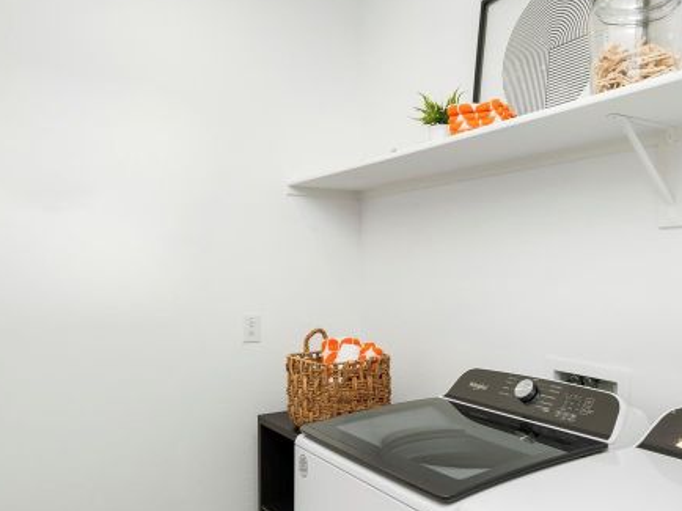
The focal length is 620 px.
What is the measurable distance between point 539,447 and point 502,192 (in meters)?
0.89

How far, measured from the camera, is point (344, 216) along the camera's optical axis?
2.72m

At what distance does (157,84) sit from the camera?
94.6 inches

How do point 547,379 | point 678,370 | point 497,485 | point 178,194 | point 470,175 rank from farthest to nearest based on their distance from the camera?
point 178,194
point 470,175
point 547,379
point 678,370
point 497,485

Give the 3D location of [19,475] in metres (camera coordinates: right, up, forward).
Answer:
(-1.03, -0.72, 2.20)

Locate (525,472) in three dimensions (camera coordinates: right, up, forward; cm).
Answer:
(35, -41, 113)

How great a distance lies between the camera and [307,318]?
8.60 feet

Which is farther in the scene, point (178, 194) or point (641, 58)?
point (178, 194)

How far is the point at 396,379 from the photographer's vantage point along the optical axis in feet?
7.96

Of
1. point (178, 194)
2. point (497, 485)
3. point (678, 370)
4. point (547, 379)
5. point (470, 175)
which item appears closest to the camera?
point (497, 485)

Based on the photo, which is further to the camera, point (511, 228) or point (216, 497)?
point (216, 497)

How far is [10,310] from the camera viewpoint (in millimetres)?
2188

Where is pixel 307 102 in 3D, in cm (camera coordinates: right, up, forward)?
(-12, 63, 267)

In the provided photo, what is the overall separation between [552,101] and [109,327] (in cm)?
167

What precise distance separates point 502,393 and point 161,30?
1791 mm

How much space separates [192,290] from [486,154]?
1.23 metres

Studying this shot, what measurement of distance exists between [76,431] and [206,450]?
0.45 m

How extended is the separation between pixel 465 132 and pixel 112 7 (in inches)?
56.7

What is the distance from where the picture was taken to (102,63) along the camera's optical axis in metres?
2.33

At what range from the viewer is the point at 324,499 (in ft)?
4.57

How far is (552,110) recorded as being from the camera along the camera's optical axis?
1.32 metres

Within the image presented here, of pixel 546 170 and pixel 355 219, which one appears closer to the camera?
pixel 546 170

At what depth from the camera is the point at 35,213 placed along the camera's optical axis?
87.6 inches
